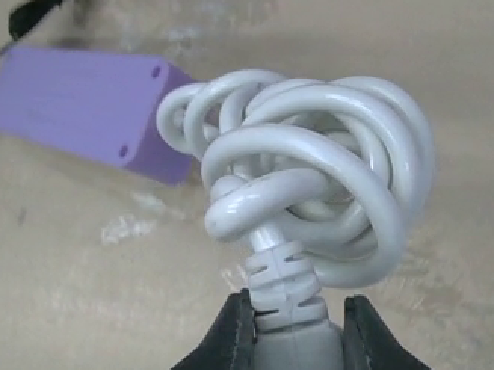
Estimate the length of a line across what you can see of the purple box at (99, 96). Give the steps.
Actual size ≈ 4.9 cm
Edges: (80, 156), (113, 53)
Size in pixels = √((113 − 80)² + (156 − 53)²) = 108 px
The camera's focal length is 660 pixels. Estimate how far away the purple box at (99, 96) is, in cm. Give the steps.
Distance from the camera = focal length × actual size / size in pixels = 660 × 4.9 / 108 = 29.9 cm
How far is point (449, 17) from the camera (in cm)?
36.7
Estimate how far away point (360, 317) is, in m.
0.119
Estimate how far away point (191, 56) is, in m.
0.385
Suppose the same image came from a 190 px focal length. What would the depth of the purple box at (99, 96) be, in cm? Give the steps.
Distance from the camera = focal length × actual size / size in pixels = 190 × 4.9 / 108 = 8.6 cm
